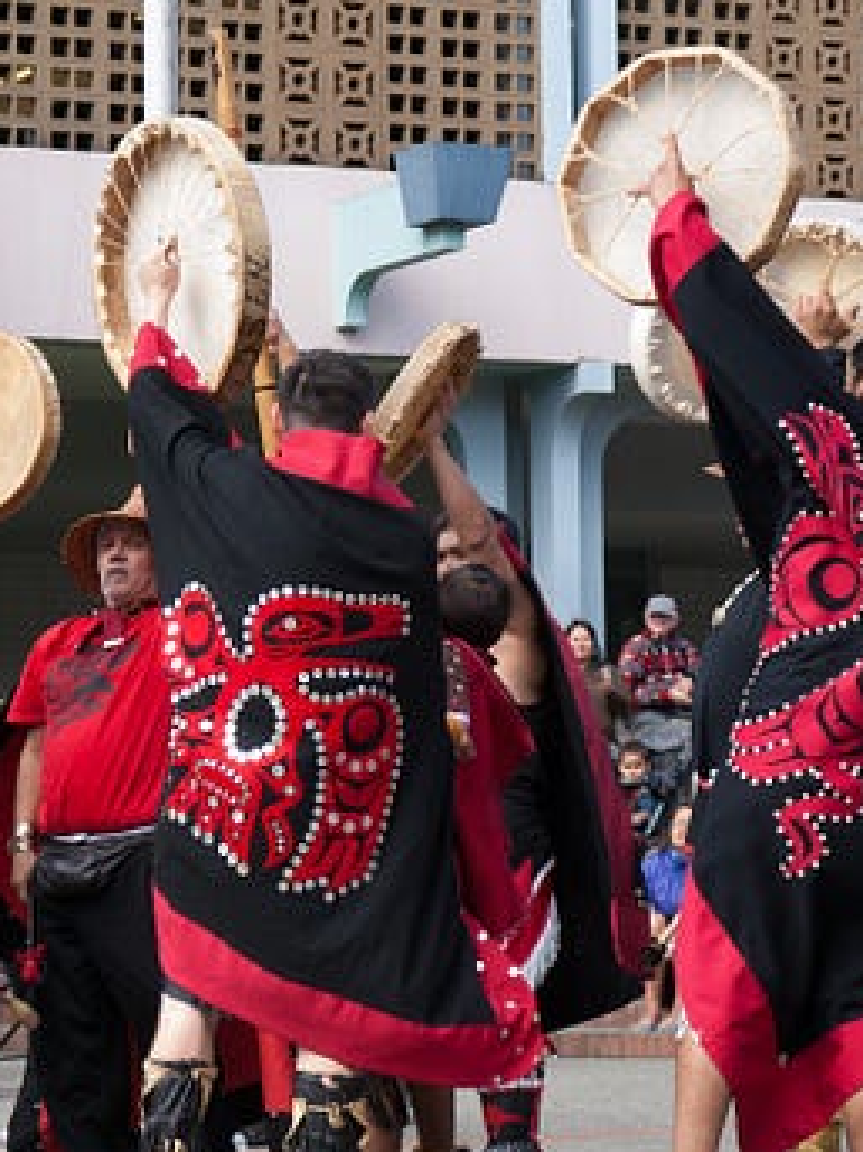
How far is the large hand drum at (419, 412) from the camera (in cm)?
807.0
